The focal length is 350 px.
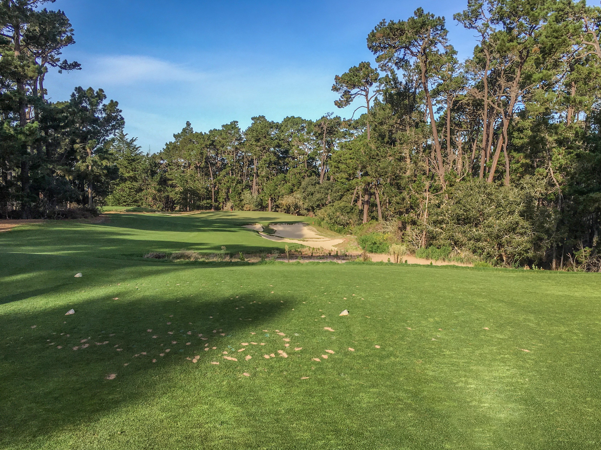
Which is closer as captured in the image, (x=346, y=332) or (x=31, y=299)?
(x=346, y=332)

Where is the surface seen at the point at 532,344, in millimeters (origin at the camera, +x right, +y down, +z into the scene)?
(3115, 1614, 4733)

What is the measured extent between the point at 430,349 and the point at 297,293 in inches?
131

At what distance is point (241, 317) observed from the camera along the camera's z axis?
5.84 meters

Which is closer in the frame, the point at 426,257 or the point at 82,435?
the point at 82,435

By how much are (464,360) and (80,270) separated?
350 inches

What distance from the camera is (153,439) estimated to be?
2.73 metres

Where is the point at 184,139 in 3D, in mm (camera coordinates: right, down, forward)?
(-24679, -18325, 75916)

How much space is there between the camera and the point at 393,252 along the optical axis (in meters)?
19.7

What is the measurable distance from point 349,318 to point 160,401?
10.8 ft

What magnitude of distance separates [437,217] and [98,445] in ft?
62.1

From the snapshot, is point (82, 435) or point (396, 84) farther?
point (396, 84)

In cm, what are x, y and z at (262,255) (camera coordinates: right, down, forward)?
(-196, 158, 1848)

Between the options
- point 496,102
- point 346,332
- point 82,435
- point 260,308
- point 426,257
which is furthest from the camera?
point 496,102

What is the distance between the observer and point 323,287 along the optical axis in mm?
8020

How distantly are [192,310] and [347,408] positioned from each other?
12.2 feet

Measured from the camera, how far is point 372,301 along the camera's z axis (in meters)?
6.83

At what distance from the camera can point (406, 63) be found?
2804 centimetres

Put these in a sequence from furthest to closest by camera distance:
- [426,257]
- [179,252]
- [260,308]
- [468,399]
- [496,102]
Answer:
1. [496,102]
2. [426,257]
3. [179,252]
4. [260,308]
5. [468,399]

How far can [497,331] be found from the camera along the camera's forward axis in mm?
5262

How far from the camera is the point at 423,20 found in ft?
76.9

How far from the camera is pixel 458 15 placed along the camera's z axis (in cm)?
2268

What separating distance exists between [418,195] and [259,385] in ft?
66.4
